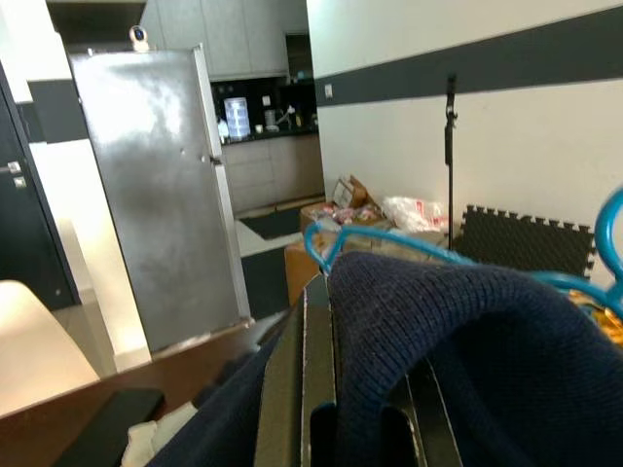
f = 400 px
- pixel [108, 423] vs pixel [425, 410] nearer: Pixel [425, 410]
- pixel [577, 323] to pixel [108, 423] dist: 57 centimetres
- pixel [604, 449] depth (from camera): 7 centimetres
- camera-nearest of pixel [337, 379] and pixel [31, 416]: Pixel [337, 379]
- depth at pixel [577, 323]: 7 centimetres
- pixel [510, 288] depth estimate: 7 centimetres
